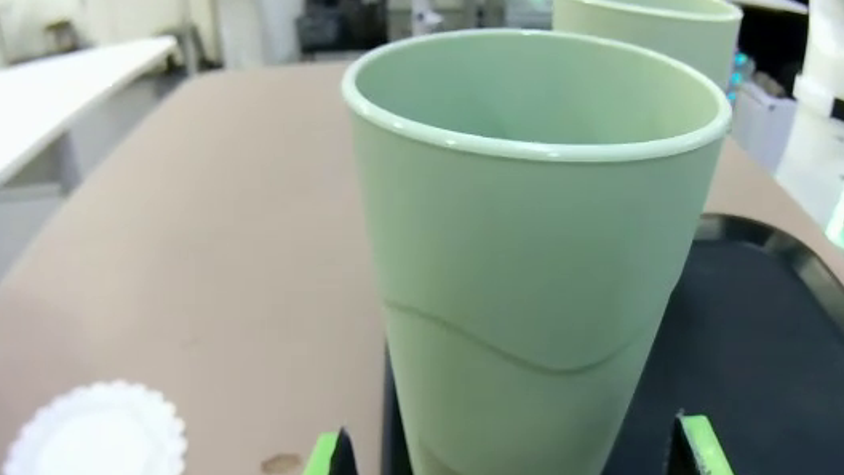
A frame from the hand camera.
Q: Does the mint cup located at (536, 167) come in narrower than 7 inches? Format: JSON
A: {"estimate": true}
Q: With the mint cup as the destination, does the black tray located at (766, 347) travel closer to the camera or farther from the camera? Format: JSON
A: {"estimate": "closer"}
Q: camera-relative depth of the small white round paper doily versus the mint cup: farther or closer? Format: JSON
A: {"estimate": "farther"}
Q: Which way, left or right, should the black tray located at (766, 347) be dragged across the image to reach the small white round paper doily? Format: JSON
A: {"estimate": "left"}
Q: Compared to the small white round paper doily, does the mint cup lie to the left or the right in this wrist-camera image? Format: JSON
A: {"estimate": "right"}
Q: To drag the small white round paper doily across to the black tray located at (766, 347), does it go up or down in the image? Format: JSON
A: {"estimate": "up"}
Q: If the small white round paper doily were slid to the mint cup, which way would it move in the image, down or up? Format: JSON
A: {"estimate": "up"}
